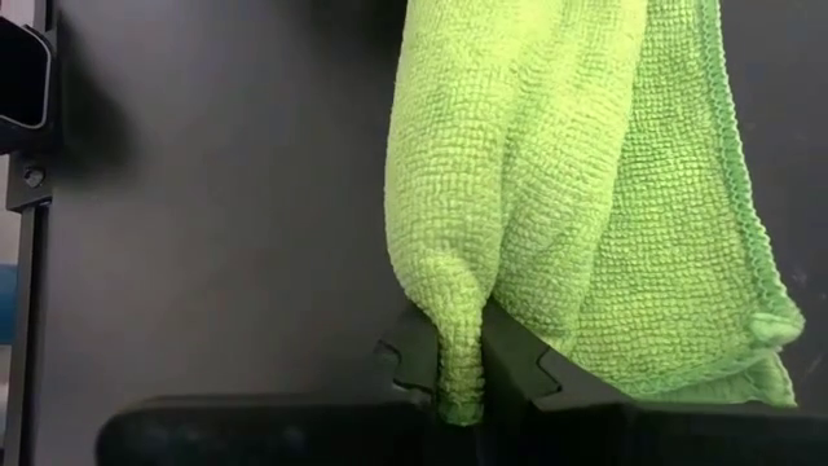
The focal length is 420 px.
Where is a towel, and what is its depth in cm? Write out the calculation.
Position in the image: (556, 168)
Endpoints: (385, 215), (752, 195)
Apparent size = sqrt((752 - 385)**2 + (215 - 195)**2) = 368 px
True size ~ 9.2 cm
Distance from the camera = focal length * true size / apparent size = 420 * 9.2 / 368 = 10.5 cm
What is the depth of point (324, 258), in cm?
12.2
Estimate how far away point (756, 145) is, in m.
0.11
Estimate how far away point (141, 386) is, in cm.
12.4
